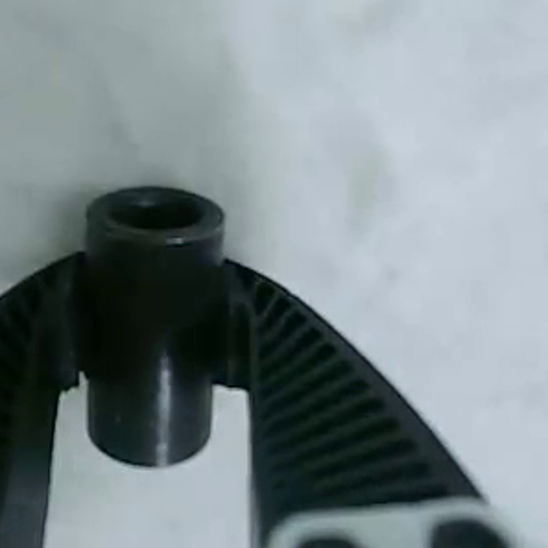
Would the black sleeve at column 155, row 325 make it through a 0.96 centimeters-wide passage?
no
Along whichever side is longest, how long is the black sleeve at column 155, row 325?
roughly 4.2 centimeters
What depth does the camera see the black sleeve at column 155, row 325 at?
roughly 11.8 centimeters
